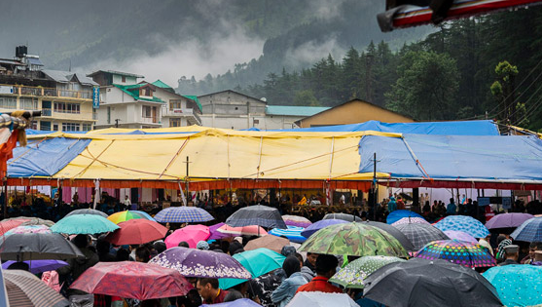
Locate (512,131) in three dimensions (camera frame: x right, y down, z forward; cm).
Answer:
(1045, -97, 2673)

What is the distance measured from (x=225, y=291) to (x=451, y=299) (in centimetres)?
251

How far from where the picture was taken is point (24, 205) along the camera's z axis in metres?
21.8

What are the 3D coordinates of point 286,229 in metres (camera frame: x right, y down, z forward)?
(0.31, 1.54, 12.39)

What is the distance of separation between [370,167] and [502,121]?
21930 millimetres

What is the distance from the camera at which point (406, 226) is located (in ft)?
31.7

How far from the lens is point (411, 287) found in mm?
5026

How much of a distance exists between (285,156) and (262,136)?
1.66 metres

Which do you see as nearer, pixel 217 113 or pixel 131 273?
pixel 131 273

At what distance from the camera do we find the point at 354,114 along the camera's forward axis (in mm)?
49747

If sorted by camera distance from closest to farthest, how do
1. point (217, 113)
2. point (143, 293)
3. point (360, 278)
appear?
point (143, 293) → point (360, 278) → point (217, 113)

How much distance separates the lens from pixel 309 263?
29.5 feet

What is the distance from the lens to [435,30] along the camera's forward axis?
7826cm

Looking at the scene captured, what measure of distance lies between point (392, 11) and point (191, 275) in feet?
13.2

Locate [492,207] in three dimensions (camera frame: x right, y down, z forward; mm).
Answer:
(9018, 2175, 25099)

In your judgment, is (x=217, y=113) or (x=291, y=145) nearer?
(x=291, y=145)

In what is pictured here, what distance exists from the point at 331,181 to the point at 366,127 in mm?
6872

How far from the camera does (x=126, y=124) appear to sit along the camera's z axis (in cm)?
6172

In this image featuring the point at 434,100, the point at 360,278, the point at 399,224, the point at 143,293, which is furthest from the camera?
the point at 434,100

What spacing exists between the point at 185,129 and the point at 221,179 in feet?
19.0

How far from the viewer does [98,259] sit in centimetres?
833

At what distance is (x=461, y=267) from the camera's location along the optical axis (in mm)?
5303

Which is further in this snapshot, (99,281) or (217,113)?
(217,113)
